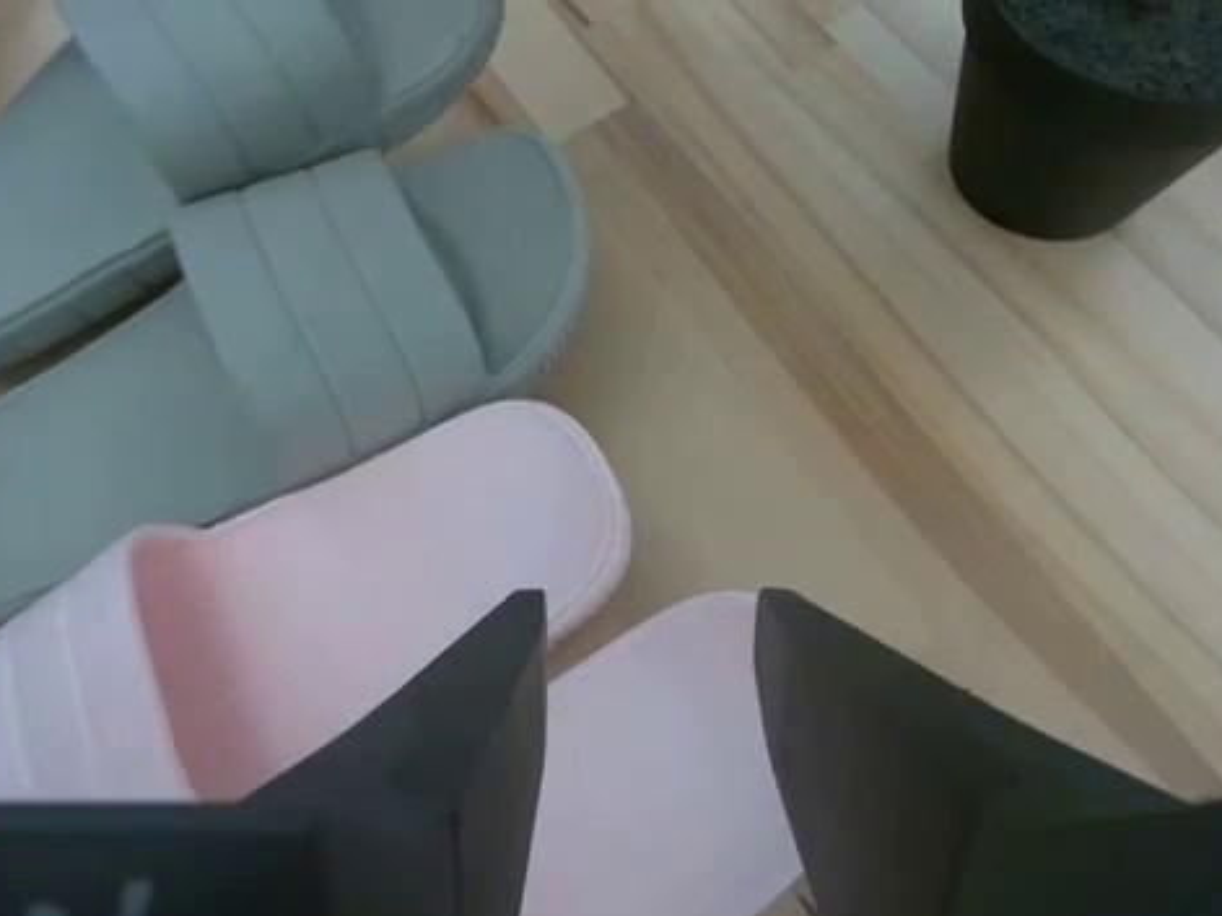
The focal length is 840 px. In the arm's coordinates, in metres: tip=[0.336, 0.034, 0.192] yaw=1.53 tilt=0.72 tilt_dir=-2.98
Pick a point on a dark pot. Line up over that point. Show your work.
Dark pot: pixel (1145, 105)
Going straight down, the gripper lands at: (704, 698)
Error right in the picture ≈ 0.141 m
Error up in the picture ≈ 0.172 m
Picture right, in the arm's axes = (cos(yaw), sin(yaw)) = (cos(1.53), sin(1.53)) = (0.041, 0.999)
Picture up, in the arm's axes = (-sin(yaw), cos(yaw)) = (-0.999, 0.041)
Move = error right * picture right + error up * picture up = 0.141 * (0.041, 0.999) + 0.172 * (-0.999, 0.041) = (-0.166, 0.148) m
New position = tip + move = (0.336, 0.034) + (-0.166, 0.148) = (0.170, 0.182) m
Distance to move = sqrt((-0.166)^2 + 0.148^2) = 0.222 m
Lined up before the move (within 0.02 m)? 0.222 >= 0.02, so no
